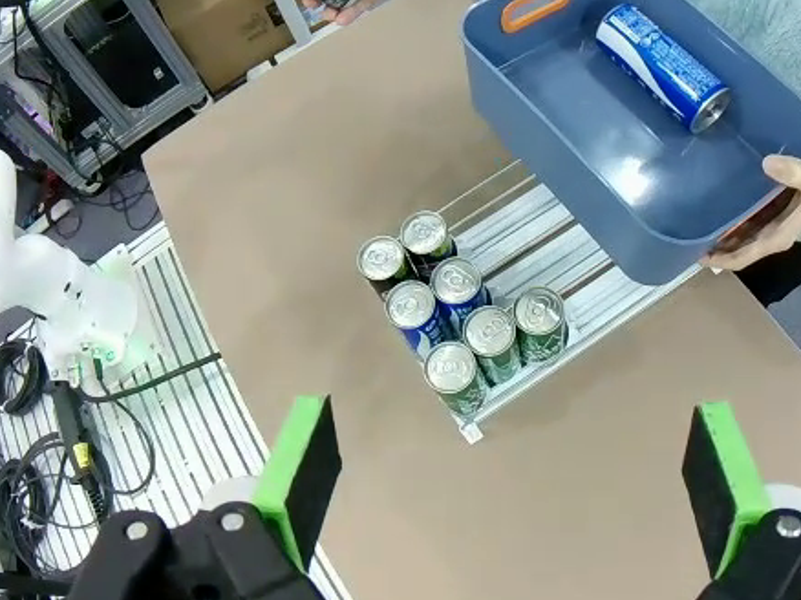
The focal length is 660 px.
The true width of the green can seen at (450, 370) is 0.050 m.
Tip to tip, the blue-and-white can seen at (650, 55) measures about 0.140 m.
Measured point to point, the blue-and-white can seen at (650, 55) and the dark blue rectangular plastic bin seen at (653, 189) are 0.121 m apart.
